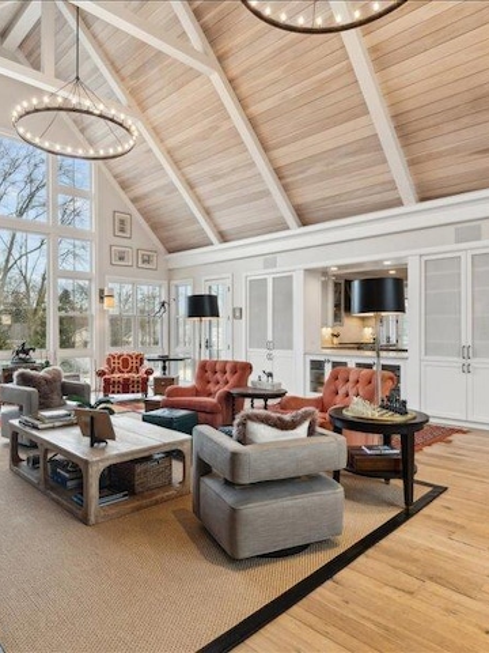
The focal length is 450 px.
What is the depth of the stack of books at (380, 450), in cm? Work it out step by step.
Edge pixels: (362, 450), (400, 450)
Physical span ≈ 31.2 cm
Span in the image = 400 - 362 = 38 px
Depth = focal length × physical span / span in the image = 450 × 31.2 / 38 = 369.5 cm
